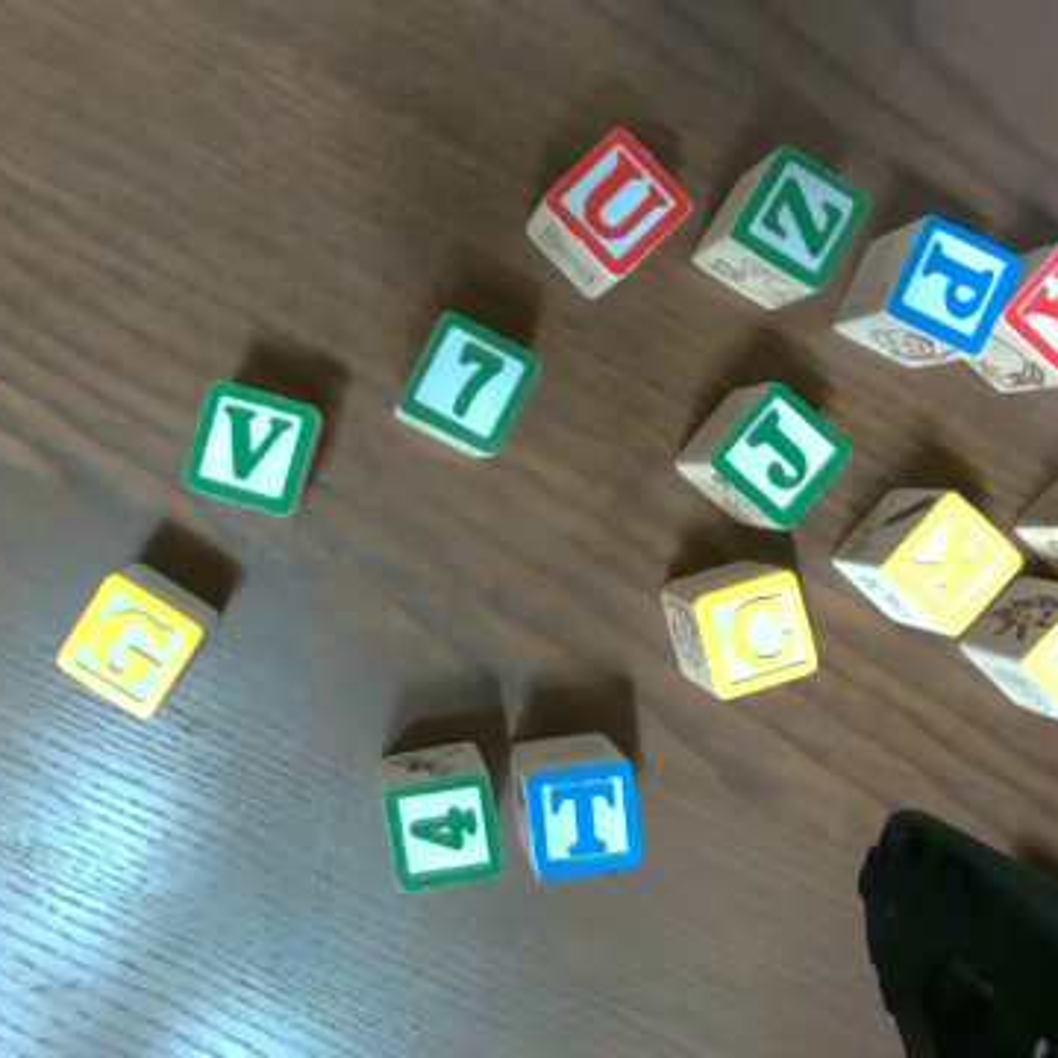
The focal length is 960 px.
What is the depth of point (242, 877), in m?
0.293
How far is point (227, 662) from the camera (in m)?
0.288
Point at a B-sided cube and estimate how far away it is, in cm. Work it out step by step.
Location: (606, 216)
Edges: (557, 262), (659, 165)
Span in the image = √((659 - 557)² + (262 - 165)²) = 141 px
Actual span ≈ 3.7 cm
Distance = focal length × actual span / span in the image = 960 × 3.7 / 141 = 25.2 cm
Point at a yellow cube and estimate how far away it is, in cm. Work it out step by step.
Location: (142, 627)
Edges: (89, 609), (183, 669)
Span in the image = √((183 - 89)² + (669 - 609)²) = 112 px
Actual span ≈ 3.0 cm
Distance = focal length × actual span / span in the image = 960 × 3.0 / 112 = 25.7 cm
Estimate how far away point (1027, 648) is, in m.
0.267
